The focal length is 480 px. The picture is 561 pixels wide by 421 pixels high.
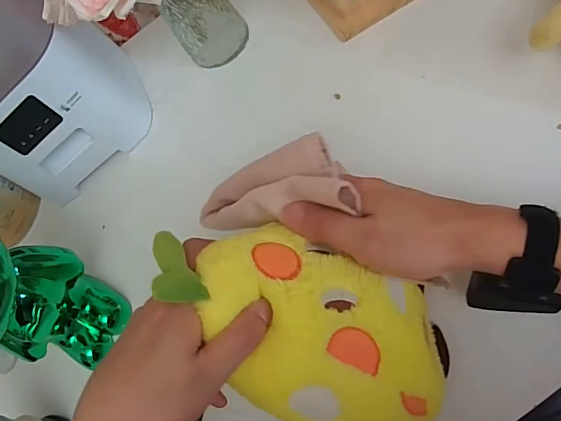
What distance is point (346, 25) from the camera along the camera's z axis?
459 millimetres

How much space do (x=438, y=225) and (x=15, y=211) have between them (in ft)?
1.579

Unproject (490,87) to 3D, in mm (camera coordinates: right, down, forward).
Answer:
(192, -113, 399)

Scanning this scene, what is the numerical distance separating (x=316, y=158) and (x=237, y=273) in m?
0.091

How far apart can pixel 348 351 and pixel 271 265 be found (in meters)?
0.067

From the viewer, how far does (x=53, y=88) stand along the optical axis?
0.403m

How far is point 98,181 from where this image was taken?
52.7 cm

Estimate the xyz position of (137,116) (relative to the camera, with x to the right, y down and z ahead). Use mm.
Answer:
(-160, -101, 506)

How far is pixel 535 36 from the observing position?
31.6cm

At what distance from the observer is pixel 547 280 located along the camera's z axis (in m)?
0.258

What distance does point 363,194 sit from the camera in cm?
30.3

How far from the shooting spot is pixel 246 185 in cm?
33.4

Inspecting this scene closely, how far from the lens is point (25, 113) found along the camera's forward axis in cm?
40.6

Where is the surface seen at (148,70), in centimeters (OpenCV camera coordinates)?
(-16.4, -16.5, 54.8)

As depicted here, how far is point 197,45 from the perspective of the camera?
47.7cm
